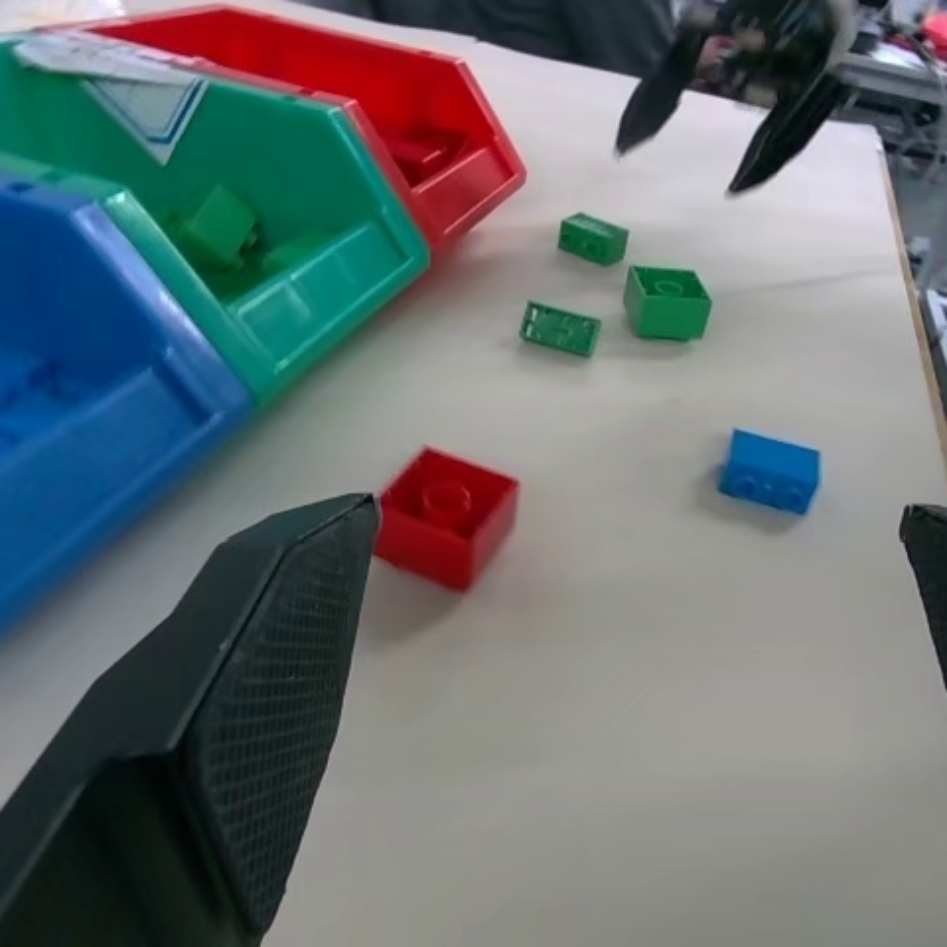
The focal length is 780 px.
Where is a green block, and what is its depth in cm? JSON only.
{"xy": [663, 300], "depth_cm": 32.9}
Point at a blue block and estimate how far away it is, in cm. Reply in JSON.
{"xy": [770, 472], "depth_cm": 25.7}
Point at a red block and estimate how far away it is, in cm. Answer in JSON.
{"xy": [450, 511], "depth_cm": 20.9}
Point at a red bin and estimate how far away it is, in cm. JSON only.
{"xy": [427, 123], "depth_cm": 38.4}
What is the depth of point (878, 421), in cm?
31.7
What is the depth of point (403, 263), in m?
0.29
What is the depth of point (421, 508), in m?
0.22
